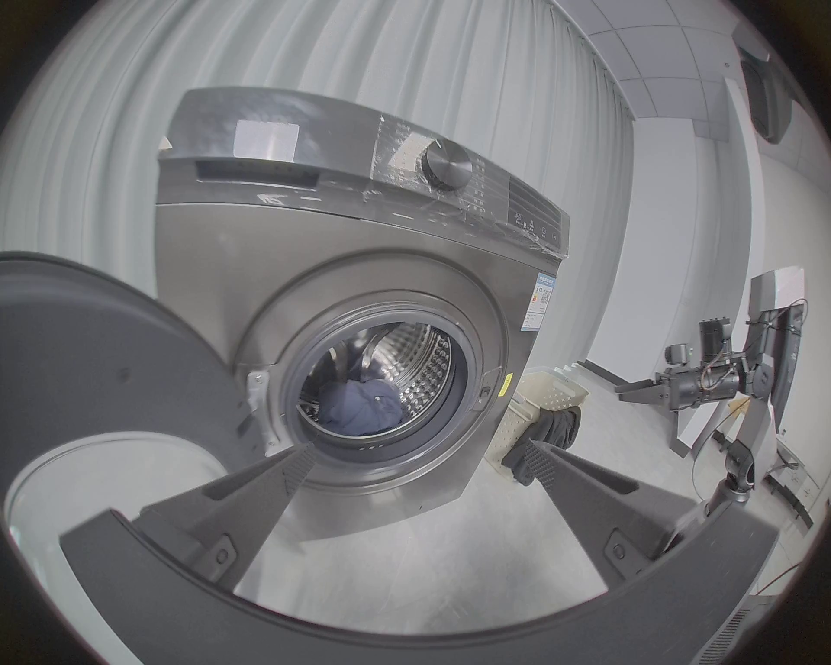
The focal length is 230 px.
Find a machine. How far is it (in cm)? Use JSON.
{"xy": [333, 241], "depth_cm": 21.2}
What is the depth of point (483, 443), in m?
0.51
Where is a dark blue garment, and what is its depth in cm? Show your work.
Pixel: (353, 407)
Edge pixels: (359, 381), (361, 435)
Size in the image = sqrt((361 - 359)^2 + (435 - 381)^2) = 54 px
Real size: about 11.9 cm
Distance = focal length * real size / size in the image = 230 * 11.9 / 54 = 50.7 cm
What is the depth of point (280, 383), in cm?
25.1
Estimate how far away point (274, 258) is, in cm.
19.3
